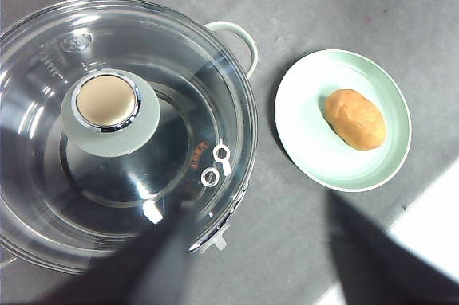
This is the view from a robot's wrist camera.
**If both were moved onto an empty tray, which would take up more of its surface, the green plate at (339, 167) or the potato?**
The green plate

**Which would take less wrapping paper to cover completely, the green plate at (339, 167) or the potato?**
The potato

